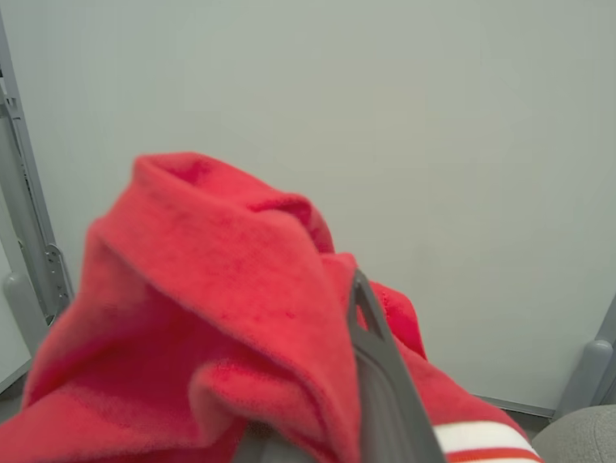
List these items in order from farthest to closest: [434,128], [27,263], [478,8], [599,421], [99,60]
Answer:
[27,263] → [99,60] → [434,128] → [478,8] → [599,421]

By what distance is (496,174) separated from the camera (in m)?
0.527

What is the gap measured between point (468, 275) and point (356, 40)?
1.208ft

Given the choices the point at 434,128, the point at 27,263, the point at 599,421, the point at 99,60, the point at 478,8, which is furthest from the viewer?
the point at 27,263

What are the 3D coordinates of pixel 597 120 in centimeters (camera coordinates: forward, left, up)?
(47.2, -35.8, 13.7)

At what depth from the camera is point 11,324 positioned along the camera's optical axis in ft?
2.177

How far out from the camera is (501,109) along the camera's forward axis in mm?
496

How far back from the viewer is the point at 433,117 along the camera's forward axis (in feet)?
1.706

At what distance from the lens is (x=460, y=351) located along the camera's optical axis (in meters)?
0.645

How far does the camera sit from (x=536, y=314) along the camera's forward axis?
0.586 meters

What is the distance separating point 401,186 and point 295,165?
6.21 inches

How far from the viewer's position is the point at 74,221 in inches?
29.07

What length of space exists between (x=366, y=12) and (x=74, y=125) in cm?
48.9

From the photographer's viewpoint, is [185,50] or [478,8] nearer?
[478,8]

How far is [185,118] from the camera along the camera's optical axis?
0.606 meters

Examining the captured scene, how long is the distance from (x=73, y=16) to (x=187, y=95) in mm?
196

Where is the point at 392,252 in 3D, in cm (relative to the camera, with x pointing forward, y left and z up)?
(60.7, -13.1, -3.3)

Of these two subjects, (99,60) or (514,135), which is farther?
(99,60)

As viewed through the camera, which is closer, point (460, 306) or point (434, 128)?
point (434, 128)

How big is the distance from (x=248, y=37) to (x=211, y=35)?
5.2 cm

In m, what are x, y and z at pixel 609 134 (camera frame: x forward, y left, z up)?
(0.475, -0.376, 0.122)

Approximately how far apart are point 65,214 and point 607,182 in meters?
0.868

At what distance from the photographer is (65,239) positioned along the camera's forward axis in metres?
0.760
